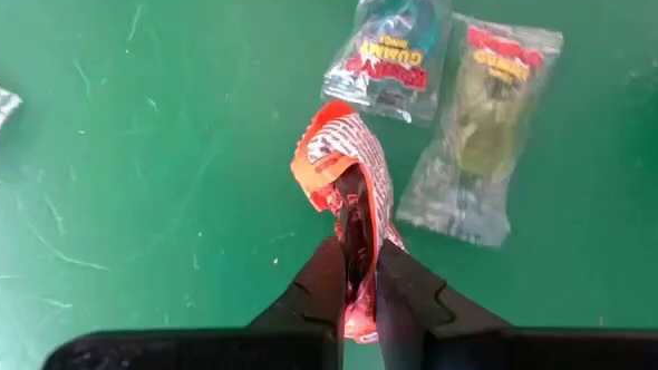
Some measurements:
Operator: Which object has the greater depth, the orange-red wrapper seen at (345, 164) or the surface at (554, 56)? Reply in plain English.
Robot: From the camera's viewpoint, the farther of the orange-red wrapper seen at (345, 164) and the surface at (554, 56) is the surface at (554, 56).
Operator: distance camera the surface at (63, 22)
A rough figure will do. Reply in plain English.
Robot: Measured from the camera, the surface at (63, 22) is 13 cm away.
Operator: Distance of the surface at (281, 216) relative to the orange-red wrapper seen at (345, 164)? A rough figure will do. Reply in plain English.
Robot: As the crow flies, the orange-red wrapper seen at (345, 164) to the surface at (281, 216) is 5 cm.
Operator: Depth difference? the surface at (180, 157) vs. the surface at (349, 207). A rough figure will do. Reply in plain English.
Robot: Relative to the camera, the surface at (180, 157) is deeper than the surface at (349, 207) by 3 cm.
Operator: Depth reading at the surface at (157, 284)? A rough figure will do. Reply in plain English.
Robot: The scene depth at the surface at (157, 284) is 13 cm.
